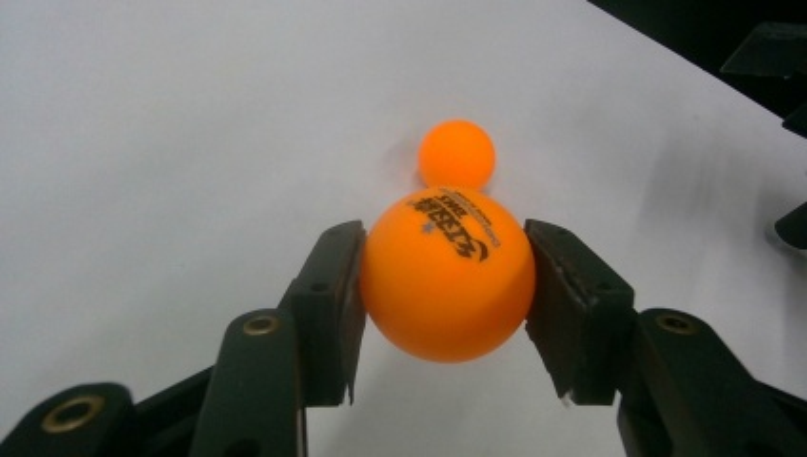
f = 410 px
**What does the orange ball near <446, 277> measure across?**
3.3 centimeters

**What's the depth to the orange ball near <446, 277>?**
6.8 centimeters

